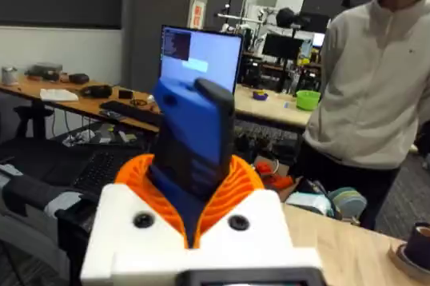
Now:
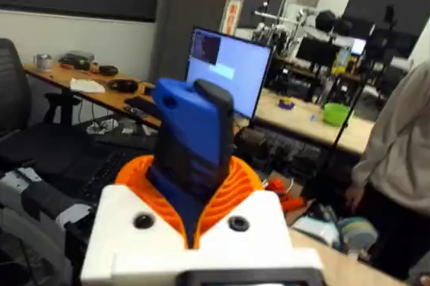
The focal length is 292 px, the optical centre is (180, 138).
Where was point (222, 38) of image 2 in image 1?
[192, 33]
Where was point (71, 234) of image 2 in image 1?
[64, 220]
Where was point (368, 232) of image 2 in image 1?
[356, 199]
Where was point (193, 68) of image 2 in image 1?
[165, 66]
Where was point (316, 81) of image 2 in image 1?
[285, 73]
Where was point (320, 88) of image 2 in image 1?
[289, 80]
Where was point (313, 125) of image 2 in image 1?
[288, 111]
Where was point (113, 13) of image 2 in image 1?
[77, 22]
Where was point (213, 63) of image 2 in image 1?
[186, 59]
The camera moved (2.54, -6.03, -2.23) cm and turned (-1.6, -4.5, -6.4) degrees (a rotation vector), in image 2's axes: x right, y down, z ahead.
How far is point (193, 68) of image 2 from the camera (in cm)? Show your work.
Same point in image 1: (165, 66)
Lens distortion: small
Without the rotation = (165, 66) rotated by (1.6, 4.5, 6.4) degrees = (197, 57)
Disparity in y = 57 − 68 = -11 px
Pixels from centre = 57 − 138 = -81 px
Depth = (focal length × move down − pixels from centre × move ahead) ÷ disparity = (292 × (-6.03) − (-81) × (-2.23)) ÷ (-11) = (-1760.76 − 180.63) ÷ (-11) = -1941.39 ÷ (-11) = 176.5 cm
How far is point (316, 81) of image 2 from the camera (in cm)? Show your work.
Same point in image 1: (285, 73)
Lens distortion: small
Without the rotation = (285, 73) rotated by (1.6, 4.5, 6.4) degrees = (320, 76)
Disparity in y = 76 − 81 = -5 px, too small to triangulate
Estimated depth ≈ 452.5 cm
